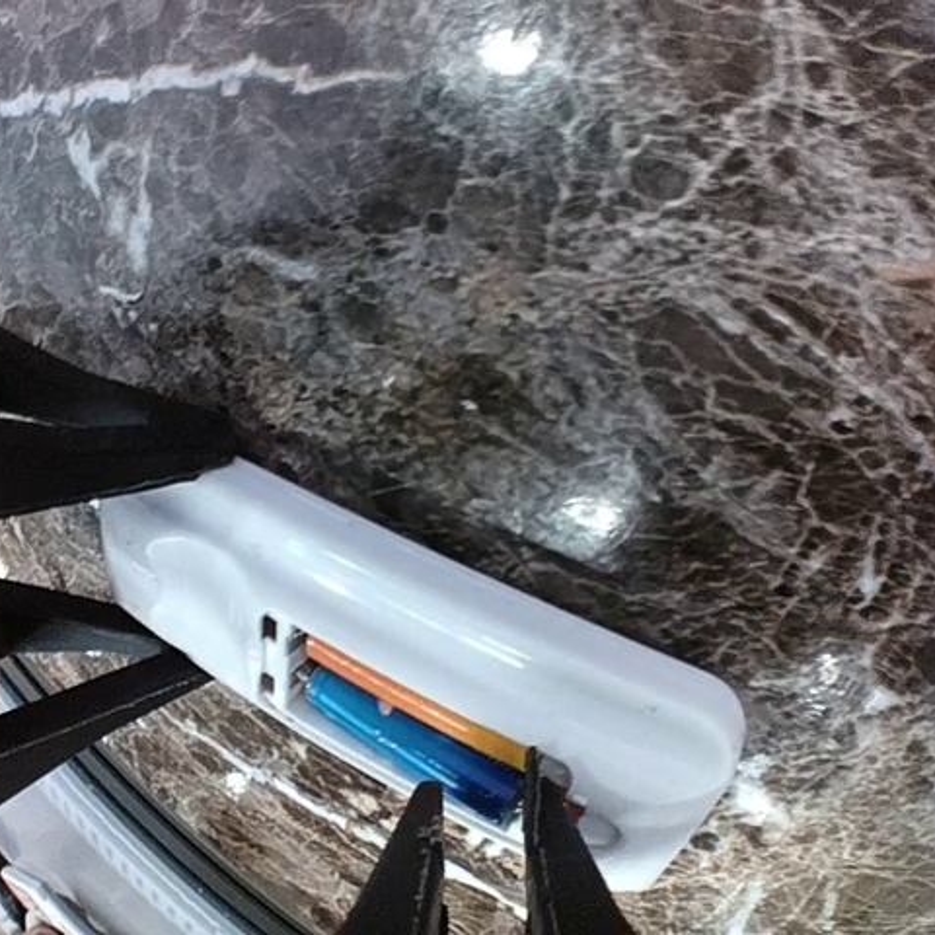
Please tell me the depth of the orange battery at [493, 745] as seen from the camera.
(A) 10 cm (B) 5 cm
A
Could you work out the full three-part move from my fingertips to the blue battery at [454, 758]? Round it.
Left: 0 cm / up: 0 cm / forward: 1 cm.
